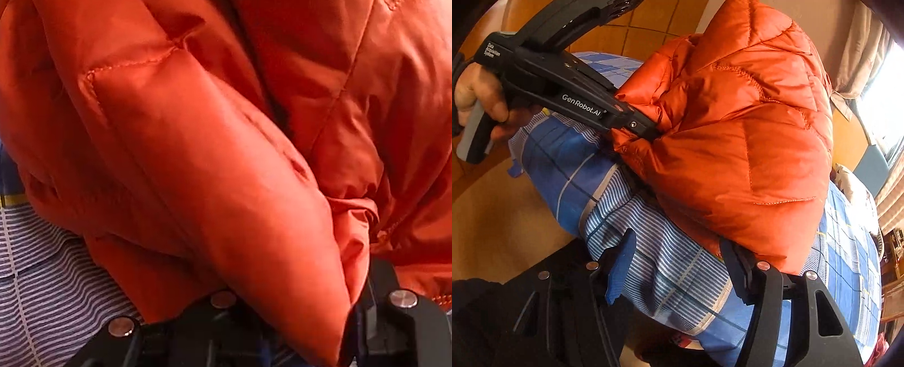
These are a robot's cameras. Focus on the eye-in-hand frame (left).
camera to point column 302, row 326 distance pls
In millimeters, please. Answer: 66 mm.
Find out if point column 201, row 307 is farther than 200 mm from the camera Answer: No.
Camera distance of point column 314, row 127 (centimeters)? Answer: 8.4 cm.
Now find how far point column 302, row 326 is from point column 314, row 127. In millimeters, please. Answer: 49 mm.
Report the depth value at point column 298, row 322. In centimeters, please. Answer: 6.6 cm.
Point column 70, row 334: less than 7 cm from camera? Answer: No.
